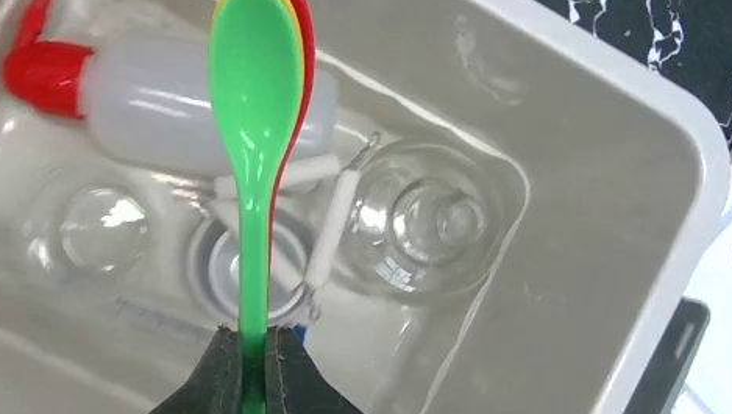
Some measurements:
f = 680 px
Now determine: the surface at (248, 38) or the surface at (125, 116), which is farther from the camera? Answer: That would be the surface at (125, 116).
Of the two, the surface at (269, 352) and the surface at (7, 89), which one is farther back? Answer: That's the surface at (7, 89).
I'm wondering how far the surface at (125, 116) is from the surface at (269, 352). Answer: Approximately 20.0 centimeters.
